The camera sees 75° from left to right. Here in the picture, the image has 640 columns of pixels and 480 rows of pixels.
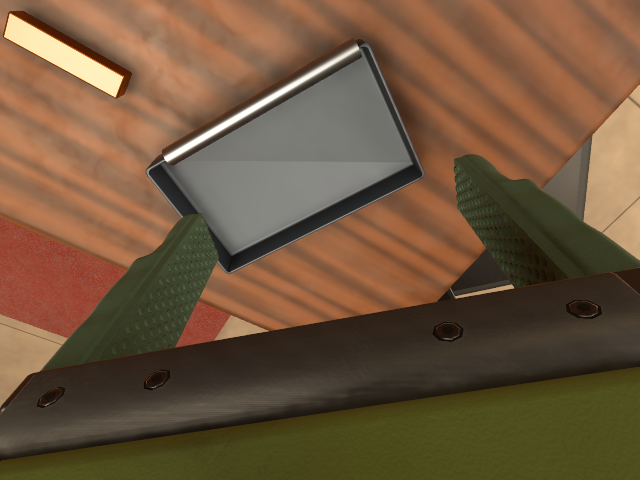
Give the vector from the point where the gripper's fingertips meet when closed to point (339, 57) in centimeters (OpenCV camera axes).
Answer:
(1.1, -12.6, 13.3)

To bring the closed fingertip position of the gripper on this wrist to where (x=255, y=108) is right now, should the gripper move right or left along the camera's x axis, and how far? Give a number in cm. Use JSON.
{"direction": "left", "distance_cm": 5.5}

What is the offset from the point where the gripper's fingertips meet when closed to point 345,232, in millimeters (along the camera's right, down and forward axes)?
(24, 5, 266)

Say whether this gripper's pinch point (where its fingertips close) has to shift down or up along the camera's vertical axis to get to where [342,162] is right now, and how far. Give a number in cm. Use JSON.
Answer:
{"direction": "up", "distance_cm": 6.3}

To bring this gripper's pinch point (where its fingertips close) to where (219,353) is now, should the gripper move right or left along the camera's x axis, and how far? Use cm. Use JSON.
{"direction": "left", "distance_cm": 2.2}

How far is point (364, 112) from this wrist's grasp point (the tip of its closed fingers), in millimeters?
228

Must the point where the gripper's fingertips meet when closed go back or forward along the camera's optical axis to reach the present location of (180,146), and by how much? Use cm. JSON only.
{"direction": "forward", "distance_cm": 16.1}

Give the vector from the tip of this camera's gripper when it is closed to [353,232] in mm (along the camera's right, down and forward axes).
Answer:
(32, 5, 266)

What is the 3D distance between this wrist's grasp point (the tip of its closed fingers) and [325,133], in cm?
22.4

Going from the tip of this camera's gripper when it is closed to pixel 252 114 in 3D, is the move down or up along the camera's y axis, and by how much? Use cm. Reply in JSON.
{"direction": "up", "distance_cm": 8.8}

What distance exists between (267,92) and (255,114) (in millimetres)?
20

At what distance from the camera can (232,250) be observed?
450 millimetres

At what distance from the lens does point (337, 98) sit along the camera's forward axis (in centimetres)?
37.7

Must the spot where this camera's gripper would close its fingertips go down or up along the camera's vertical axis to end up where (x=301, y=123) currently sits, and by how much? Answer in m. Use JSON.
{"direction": "up", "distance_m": 0.095}

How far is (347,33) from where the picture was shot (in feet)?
1.162

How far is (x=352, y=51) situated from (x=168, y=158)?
172mm

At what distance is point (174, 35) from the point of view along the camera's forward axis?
0.348 m

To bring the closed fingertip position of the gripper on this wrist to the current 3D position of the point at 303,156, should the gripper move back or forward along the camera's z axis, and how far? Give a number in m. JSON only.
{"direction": "forward", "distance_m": 0.217}

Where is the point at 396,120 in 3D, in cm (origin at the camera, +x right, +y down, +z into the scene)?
(6.9, -10.8, 37.7)
